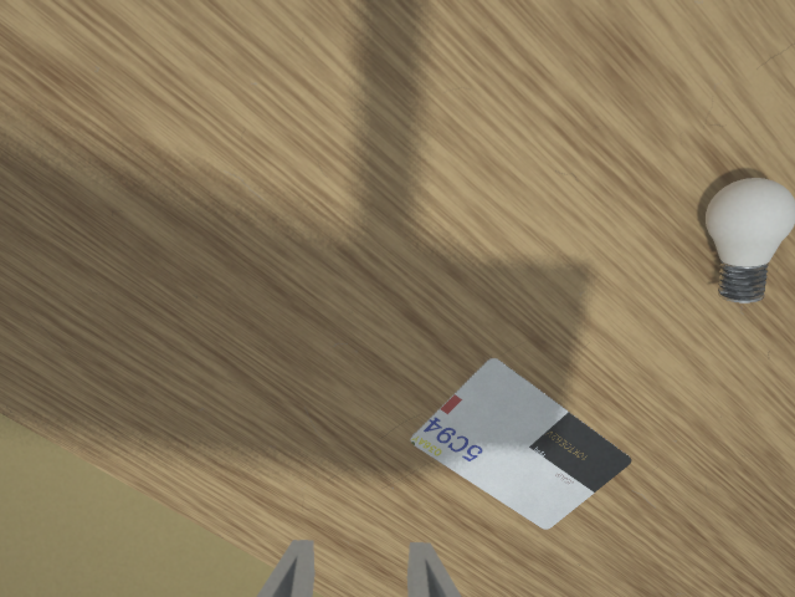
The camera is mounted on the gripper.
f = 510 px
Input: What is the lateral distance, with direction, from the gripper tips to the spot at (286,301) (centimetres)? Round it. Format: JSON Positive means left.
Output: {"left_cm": 3}
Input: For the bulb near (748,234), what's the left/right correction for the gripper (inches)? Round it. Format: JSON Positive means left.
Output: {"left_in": -5}
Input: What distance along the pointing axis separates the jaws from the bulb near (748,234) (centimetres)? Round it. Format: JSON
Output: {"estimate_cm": 8}
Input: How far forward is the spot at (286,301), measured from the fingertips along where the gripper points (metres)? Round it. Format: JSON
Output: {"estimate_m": 0.10}
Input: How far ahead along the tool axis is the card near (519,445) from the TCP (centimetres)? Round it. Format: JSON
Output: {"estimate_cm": 10}
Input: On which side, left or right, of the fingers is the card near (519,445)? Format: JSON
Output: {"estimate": "right"}
